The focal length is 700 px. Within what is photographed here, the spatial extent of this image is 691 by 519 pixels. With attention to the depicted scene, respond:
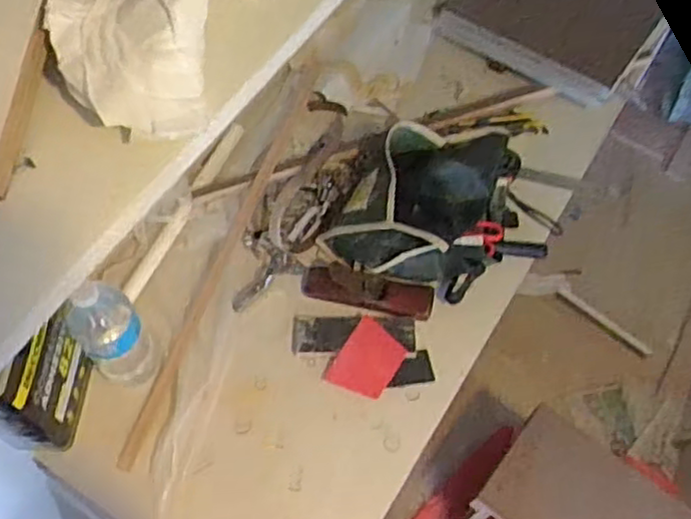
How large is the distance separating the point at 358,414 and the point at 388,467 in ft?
0.282

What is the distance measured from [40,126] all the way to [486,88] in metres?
0.953

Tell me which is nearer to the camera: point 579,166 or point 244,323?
point 244,323

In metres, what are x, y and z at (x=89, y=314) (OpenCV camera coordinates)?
(-0.311, 0.066, 0.848)

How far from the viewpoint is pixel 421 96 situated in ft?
4.156

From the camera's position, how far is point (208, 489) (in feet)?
3.139

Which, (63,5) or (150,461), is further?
(150,461)

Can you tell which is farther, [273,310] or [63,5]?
[273,310]

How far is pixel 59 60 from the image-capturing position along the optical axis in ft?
1.423

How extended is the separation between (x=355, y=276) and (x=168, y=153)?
661 millimetres

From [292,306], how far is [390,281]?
154 millimetres

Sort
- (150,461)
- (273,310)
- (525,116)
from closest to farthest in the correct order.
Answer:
(150,461) → (273,310) → (525,116)

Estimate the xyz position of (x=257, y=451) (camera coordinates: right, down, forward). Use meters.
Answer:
(-0.123, 0.268, 0.977)

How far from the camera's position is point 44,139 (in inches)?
17.38

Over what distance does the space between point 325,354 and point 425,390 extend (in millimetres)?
153

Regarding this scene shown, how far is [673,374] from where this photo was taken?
201.6 cm

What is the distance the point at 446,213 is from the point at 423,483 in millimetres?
976

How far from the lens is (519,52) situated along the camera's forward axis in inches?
49.63

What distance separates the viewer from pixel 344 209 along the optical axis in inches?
43.34

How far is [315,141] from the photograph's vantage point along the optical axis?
121.6 centimetres

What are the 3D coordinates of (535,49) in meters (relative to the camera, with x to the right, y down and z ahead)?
(0.340, -0.376, 1.251)

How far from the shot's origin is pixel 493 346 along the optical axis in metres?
2.159

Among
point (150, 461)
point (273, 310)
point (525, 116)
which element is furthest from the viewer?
point (525, 116)
